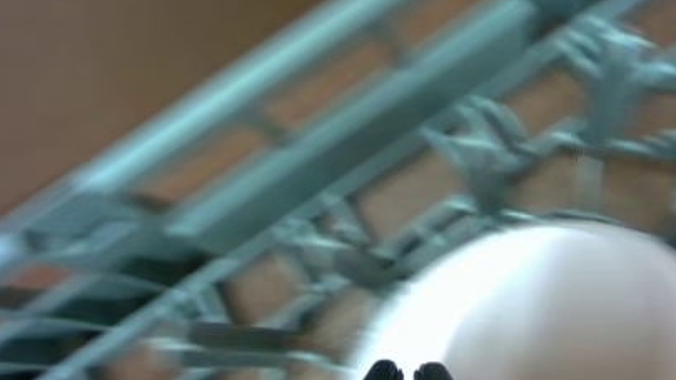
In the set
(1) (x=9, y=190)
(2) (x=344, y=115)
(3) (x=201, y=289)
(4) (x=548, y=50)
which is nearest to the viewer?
(2) (x=344, y=115)

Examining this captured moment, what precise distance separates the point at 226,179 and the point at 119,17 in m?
0.091

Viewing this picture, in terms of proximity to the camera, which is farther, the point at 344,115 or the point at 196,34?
the point at 196,34

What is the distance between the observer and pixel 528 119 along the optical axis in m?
0.241

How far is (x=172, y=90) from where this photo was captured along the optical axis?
0.289 metres

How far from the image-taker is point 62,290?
217mm

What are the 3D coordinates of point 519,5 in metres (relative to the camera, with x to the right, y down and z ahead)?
(0.069, -0.070, 0.199)

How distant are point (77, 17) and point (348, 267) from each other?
0.154 metres

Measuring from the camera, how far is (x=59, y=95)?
10.34 inches

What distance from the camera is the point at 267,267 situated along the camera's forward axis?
0.849 ft

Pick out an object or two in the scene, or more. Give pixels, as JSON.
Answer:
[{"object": "bowl", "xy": [611, 362]}]

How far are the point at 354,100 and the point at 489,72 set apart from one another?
6.4cm

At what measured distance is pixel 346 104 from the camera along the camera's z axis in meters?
0.206

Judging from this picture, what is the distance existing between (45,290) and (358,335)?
12.1 cm

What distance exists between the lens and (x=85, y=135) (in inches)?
11.37

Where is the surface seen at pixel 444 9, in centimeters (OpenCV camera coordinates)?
(3.7, -6.1, 18.1)

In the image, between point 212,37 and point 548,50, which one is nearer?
point 548,50

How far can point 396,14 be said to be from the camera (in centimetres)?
17.5
